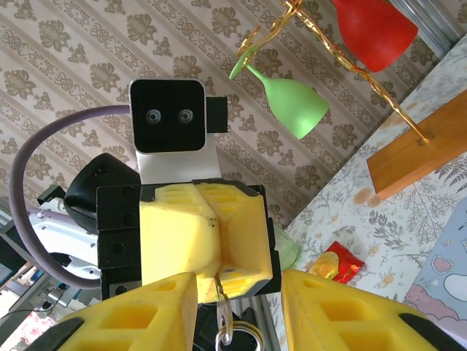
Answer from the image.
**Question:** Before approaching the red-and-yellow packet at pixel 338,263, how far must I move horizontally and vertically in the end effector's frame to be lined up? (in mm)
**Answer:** Right: 159 millimeters; down: 237 millimeters

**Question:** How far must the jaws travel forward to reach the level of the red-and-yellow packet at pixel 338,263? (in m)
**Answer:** 0.268 meters

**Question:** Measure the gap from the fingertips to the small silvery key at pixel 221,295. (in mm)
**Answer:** 7 millimeters

